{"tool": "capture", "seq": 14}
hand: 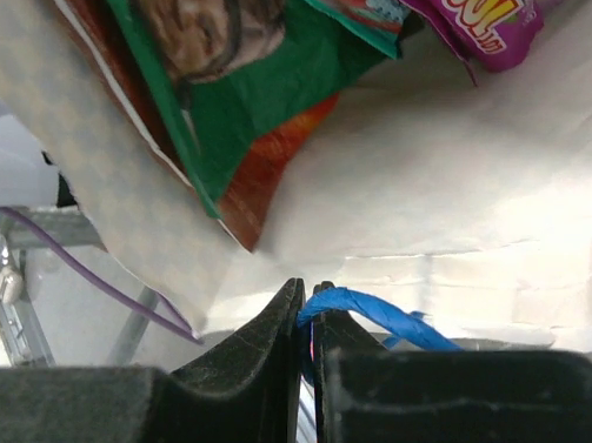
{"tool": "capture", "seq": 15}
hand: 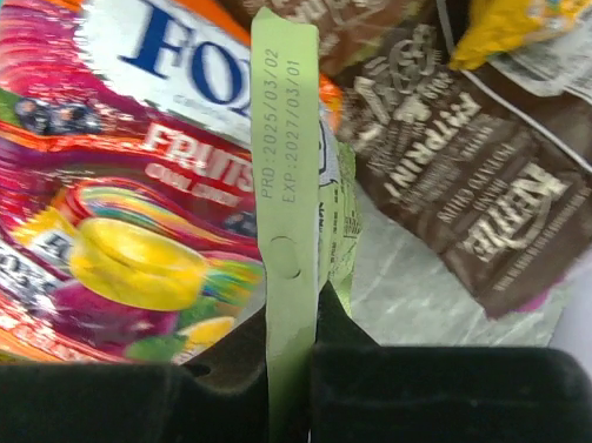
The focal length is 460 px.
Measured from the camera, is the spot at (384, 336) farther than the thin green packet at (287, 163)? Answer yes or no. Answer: yes
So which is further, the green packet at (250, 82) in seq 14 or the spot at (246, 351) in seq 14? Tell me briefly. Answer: The green packet at (250, 82) in seq 14 is the farther one.
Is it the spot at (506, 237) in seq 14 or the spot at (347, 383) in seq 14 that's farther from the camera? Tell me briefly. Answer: The spot at (506, 237) in seq 14 is further away.
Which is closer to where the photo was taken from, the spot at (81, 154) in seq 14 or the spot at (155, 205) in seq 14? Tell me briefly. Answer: The spot at (81, 154) in seq 14, I think.
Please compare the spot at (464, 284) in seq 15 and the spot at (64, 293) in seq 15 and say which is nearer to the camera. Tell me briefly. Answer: The spot at (64, 293) in seq 15 is closer to the camera.
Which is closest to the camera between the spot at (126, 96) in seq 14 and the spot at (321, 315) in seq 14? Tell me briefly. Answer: the spot at (321, 315) in seq 14
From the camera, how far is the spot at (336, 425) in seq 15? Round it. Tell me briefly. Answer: 0.03 metres, roughly.
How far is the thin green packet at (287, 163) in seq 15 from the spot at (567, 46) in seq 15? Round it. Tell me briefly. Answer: About 0.20 metres, straight-line.
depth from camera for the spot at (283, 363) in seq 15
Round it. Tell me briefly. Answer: 0.08 metres.
